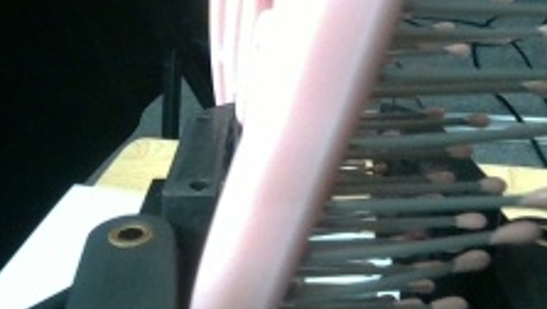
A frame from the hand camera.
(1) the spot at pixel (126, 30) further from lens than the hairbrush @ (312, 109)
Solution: Yes
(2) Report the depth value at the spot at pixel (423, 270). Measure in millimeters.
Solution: Roughly 73 mm
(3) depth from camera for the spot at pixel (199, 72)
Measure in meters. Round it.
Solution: Roughly 1.56 m
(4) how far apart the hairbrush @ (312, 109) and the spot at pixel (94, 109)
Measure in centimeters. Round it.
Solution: Roughly 138 cm
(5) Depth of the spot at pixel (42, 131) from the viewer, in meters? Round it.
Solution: Roughly 1.22 m
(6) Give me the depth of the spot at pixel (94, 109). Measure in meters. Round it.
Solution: Roughly 1.35 m
